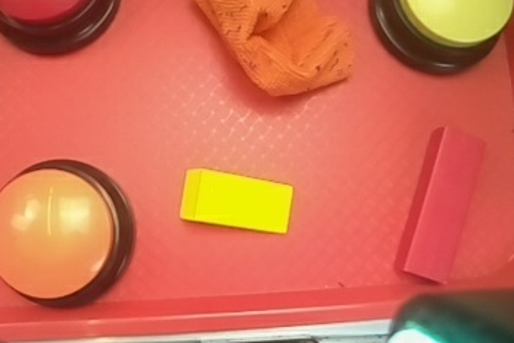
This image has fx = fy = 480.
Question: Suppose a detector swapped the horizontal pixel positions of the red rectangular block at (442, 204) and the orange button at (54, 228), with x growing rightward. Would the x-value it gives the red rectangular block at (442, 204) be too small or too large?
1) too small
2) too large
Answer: 1

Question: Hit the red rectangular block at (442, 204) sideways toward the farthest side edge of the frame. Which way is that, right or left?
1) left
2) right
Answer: 1

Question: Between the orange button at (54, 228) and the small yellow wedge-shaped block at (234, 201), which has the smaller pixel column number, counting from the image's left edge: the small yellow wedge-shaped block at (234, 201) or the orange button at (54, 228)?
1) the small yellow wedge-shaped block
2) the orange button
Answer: 2

